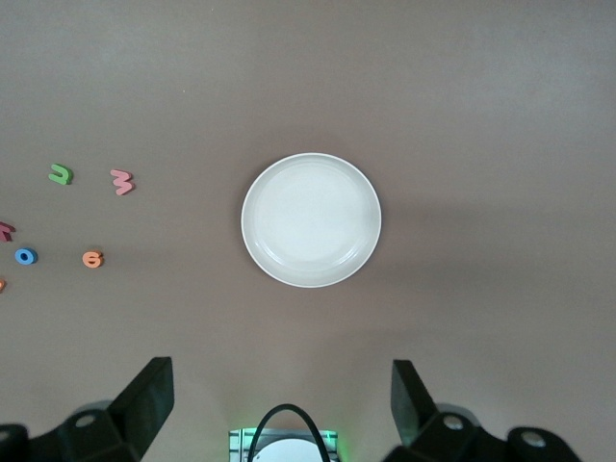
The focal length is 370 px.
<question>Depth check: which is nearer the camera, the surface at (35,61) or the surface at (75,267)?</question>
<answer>The surface at (35,61).</answer>
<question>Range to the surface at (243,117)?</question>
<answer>About 502 mm.</answer>
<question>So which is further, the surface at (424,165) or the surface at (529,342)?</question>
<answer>The surface at (529,342).</answer>
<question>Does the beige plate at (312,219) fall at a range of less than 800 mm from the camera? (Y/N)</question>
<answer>Y.</answer>
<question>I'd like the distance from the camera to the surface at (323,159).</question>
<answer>About 507 mm.</answer>
